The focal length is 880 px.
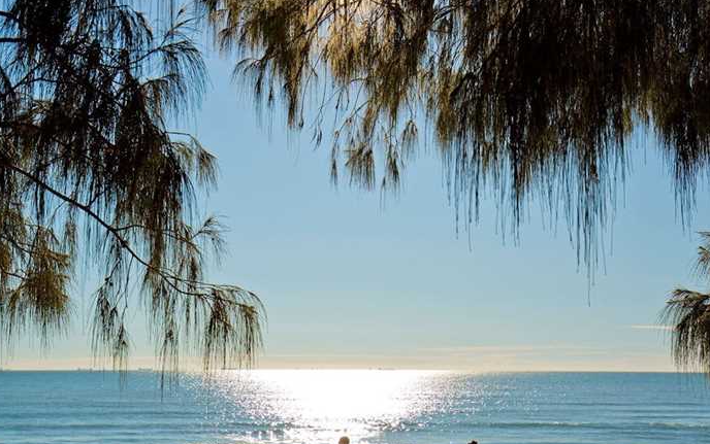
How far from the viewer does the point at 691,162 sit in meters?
2.63

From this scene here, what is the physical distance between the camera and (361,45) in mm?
3154

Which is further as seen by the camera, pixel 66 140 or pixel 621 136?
pixel 66 140

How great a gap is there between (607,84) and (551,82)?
14 cm

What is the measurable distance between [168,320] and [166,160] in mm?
846

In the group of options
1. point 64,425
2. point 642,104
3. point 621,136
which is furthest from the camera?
point 64,425

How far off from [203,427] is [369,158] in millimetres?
49758

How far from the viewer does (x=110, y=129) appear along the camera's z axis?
9.49 ft

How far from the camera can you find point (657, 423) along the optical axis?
169 ft

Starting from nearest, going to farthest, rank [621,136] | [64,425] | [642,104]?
[621,136] → [642,104] → [64,425]

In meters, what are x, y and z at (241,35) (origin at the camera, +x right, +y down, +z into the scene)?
(-0.44, -0.72, 3.40)

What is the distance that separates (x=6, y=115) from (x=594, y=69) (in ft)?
6.44

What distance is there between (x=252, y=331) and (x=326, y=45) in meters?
1.25

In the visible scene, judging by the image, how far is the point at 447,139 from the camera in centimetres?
314

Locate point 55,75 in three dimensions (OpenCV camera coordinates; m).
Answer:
(-0.96, -0.47, 2.80)

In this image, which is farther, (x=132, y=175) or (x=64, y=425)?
(x=64, y=425)

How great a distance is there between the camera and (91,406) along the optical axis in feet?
219

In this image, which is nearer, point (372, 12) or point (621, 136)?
point (621, 136)

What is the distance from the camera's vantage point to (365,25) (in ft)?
10.1

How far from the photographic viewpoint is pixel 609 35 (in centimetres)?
216

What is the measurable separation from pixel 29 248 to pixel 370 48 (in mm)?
2007

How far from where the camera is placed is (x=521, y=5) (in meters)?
2.34

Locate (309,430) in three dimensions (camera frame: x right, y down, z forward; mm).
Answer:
(-2861, 12983, 54714)
